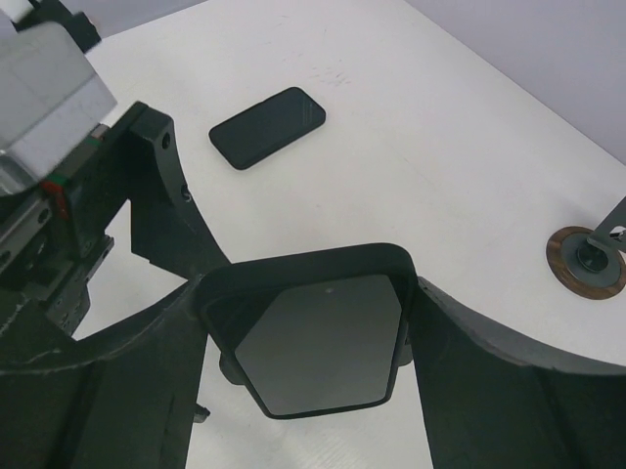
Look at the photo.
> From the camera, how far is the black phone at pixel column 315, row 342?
14 cm
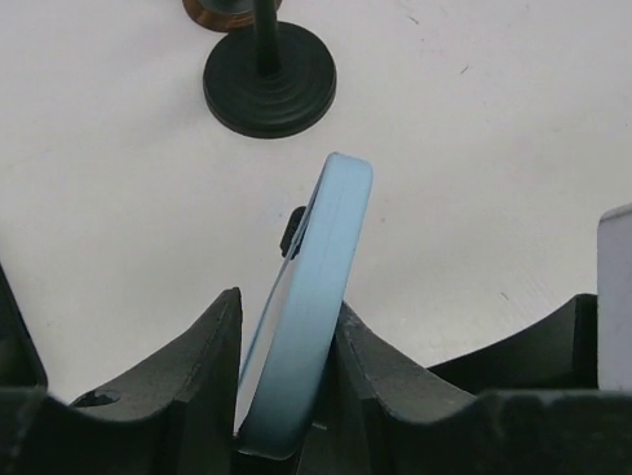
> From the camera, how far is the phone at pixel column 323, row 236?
12 cm
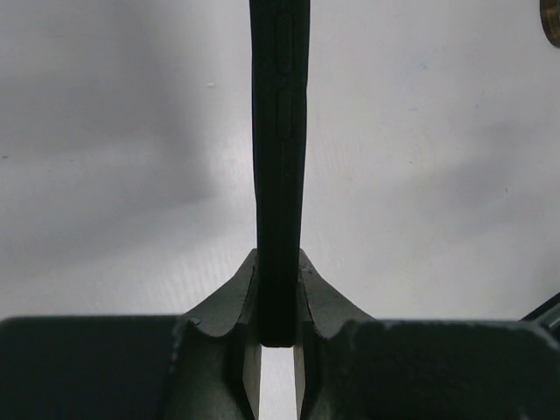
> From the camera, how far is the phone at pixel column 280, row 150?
8 cm
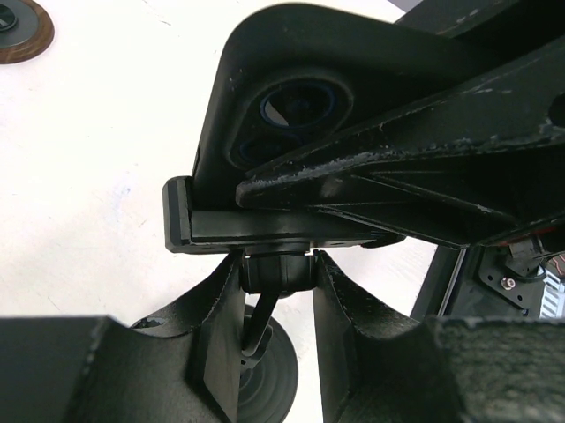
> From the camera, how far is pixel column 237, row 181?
10 cm
